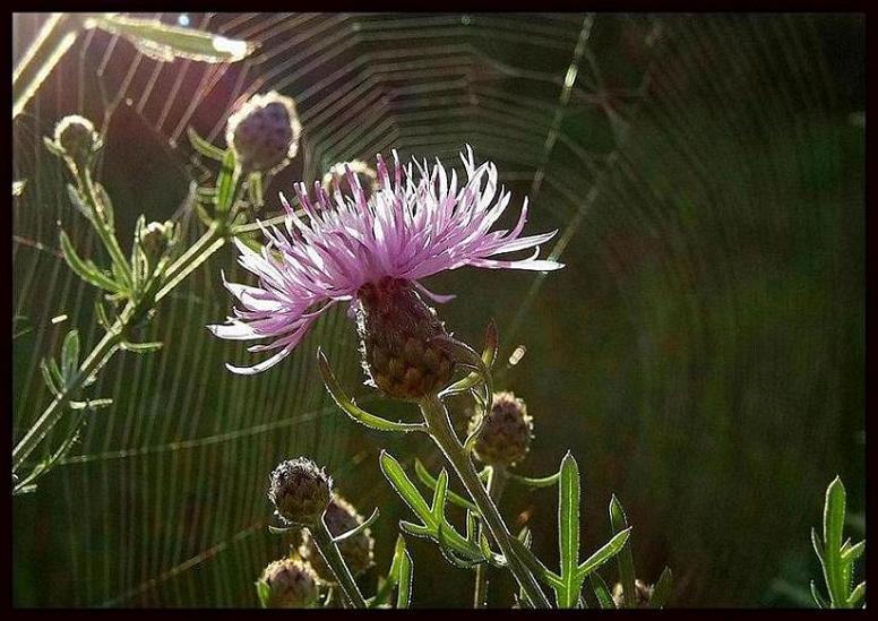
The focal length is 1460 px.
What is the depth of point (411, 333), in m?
0.20
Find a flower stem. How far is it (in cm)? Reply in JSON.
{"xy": [479, 494], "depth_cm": 17.7}
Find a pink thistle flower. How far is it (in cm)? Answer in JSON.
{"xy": [371, 248], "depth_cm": 19.1}
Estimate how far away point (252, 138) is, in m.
0.27
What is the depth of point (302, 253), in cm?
18.9
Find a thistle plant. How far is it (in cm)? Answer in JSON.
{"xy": [415, 351], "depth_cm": 19.2}
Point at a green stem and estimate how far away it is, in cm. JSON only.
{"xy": [119, 326], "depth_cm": 21.4}
